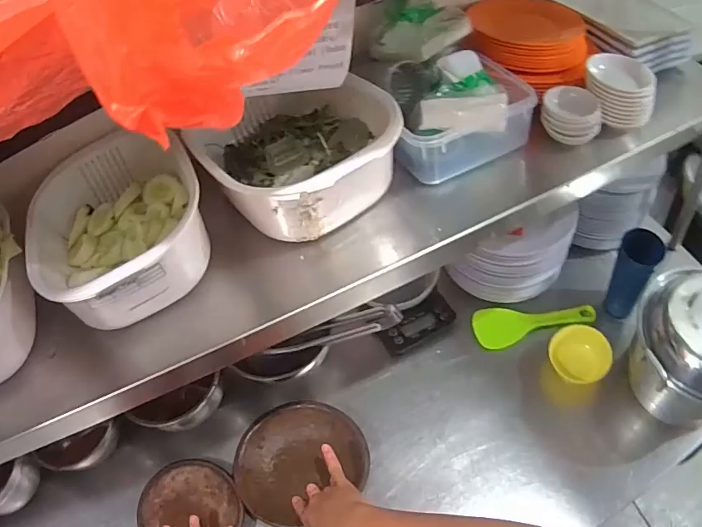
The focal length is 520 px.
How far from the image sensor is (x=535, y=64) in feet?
1.947

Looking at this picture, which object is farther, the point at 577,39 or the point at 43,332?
the point at 577,39

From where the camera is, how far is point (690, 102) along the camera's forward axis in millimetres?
609

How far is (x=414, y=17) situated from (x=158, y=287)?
41.2 cm

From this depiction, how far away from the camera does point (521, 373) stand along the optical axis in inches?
30.64

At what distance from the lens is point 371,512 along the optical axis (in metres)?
0.513

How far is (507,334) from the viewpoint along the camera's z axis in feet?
2.674

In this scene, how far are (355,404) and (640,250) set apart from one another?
0.513 metres

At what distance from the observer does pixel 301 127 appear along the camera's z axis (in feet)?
1.915

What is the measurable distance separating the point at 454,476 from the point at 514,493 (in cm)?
9.4

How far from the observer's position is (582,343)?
2.438ft

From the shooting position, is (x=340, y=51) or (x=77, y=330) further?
(x=77, y=330)

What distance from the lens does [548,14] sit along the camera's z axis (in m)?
0.590

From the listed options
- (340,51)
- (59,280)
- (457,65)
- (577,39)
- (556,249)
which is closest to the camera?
(340,51)

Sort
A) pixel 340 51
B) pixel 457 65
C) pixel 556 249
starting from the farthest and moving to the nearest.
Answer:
pixel 556 249 → pixel 457 65 → pixel 340 51

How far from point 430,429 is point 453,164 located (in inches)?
16.38

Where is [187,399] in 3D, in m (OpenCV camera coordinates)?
(-0.258, 0.216, 0.763)

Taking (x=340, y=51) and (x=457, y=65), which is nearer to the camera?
(x=340, y=51)

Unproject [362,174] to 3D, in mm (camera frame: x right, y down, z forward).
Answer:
(12, -87, 498)

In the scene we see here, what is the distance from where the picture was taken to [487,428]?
0.737m

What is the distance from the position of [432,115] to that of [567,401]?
0.497m

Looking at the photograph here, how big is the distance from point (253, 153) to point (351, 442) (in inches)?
17.04

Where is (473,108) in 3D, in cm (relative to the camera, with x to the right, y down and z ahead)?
(13.2, -16.6, 52.5)
